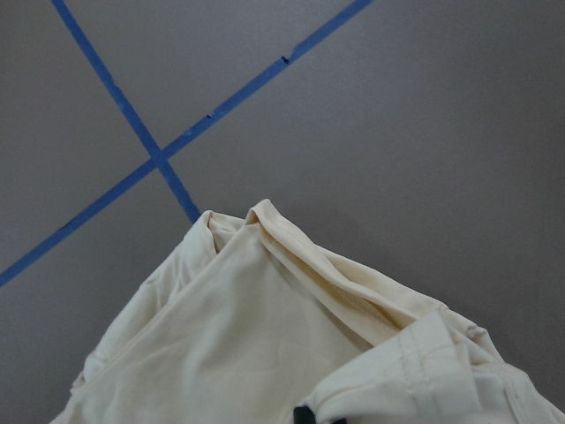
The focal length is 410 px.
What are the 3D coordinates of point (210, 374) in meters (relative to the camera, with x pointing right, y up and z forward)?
(-0.048, -0.107, 0.267)

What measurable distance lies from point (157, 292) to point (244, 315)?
6.9 centimetres

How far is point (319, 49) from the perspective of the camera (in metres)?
0.32

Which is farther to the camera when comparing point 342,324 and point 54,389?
point 54,389

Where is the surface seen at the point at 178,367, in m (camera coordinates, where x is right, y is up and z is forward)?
(-0.069, -0.104, 0.270)

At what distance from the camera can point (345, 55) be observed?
1.018 ft

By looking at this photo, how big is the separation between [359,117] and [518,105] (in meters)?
0.11

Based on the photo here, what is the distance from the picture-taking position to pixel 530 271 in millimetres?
254

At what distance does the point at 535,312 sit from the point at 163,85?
0.32 meters

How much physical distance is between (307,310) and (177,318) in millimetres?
89

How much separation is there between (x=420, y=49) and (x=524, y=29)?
71 millimetres

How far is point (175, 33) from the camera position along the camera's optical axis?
0.35m

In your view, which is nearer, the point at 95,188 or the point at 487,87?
the point at 487,87

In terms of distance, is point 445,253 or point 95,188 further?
point 95,188

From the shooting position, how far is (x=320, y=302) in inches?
10.55

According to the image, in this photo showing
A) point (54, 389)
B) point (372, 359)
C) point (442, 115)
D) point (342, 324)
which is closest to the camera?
point (372, 359)

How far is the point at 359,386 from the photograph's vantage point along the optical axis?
16.3cm

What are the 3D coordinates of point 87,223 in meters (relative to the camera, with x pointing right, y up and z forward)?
(-0.158, -0.011, 0.329)

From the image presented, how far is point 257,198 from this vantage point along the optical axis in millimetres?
301

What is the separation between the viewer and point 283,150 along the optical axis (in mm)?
305

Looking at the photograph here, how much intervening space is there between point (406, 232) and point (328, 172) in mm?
68

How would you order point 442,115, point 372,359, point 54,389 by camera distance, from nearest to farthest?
point 372,359, point 442,115, point 54,389

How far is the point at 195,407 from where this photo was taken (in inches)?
10.38
